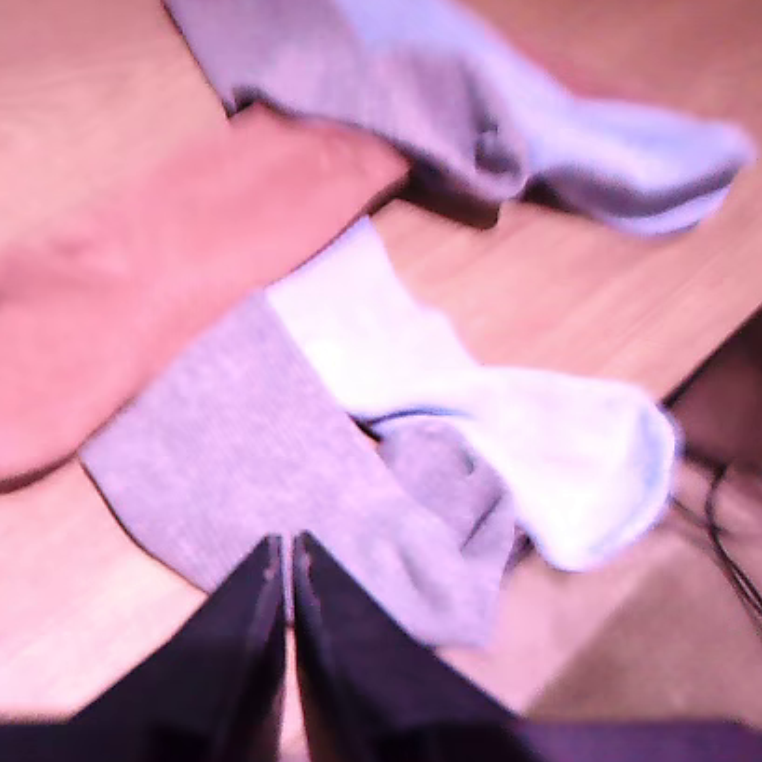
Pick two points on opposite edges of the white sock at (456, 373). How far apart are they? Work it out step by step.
Actual span ~ 16.8 cm
Edges: (306, 262), (655, 520)
Apparent span = sqrt((655 - 306)**2 + (520 - 262)**2) = 434 px
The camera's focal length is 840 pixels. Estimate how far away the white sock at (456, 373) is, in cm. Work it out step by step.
Distance = focal length * actual span / apparent span = 840 * 16.8 / 434 = 32.5 cm
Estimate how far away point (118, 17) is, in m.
0.467
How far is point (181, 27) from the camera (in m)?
0.453
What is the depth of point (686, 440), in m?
0.323
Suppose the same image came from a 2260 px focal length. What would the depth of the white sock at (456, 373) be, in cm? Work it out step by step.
Distance = focal length * actual span / apparent span = 2260 * 16.8 / 434 = 87.5 cm
